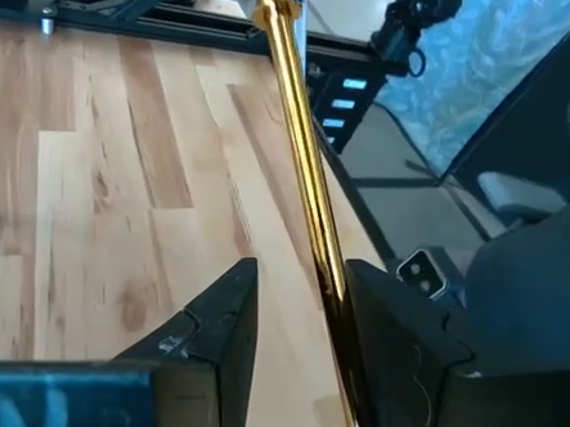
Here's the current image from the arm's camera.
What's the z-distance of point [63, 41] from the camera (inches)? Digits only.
19.6
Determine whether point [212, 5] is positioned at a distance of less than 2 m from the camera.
Yep
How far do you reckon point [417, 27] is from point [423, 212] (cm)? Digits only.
142.4
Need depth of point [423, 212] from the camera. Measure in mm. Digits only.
2033
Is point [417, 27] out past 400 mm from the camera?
Yep
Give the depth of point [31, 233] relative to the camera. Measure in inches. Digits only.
12.5
